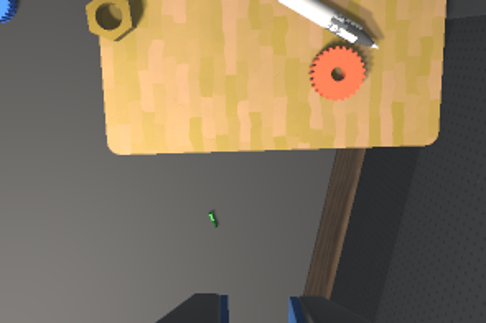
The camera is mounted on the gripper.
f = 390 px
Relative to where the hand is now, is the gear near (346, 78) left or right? right
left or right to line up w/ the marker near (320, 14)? right
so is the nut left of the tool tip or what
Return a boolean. true
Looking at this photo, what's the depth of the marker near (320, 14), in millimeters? 357
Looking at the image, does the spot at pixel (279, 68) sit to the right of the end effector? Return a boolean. true
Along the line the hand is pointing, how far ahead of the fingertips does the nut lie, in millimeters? 280
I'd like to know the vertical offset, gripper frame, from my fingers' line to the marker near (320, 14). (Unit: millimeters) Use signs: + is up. 104
